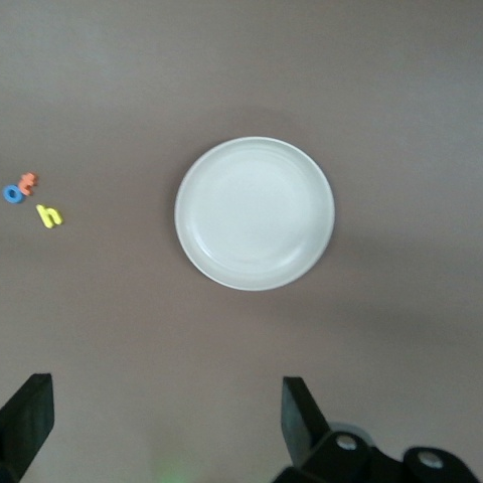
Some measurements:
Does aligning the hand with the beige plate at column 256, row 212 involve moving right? Yes.
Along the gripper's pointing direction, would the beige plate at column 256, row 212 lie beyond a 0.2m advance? Yes.
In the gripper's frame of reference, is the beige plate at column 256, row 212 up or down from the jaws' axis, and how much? Up 0.059m.
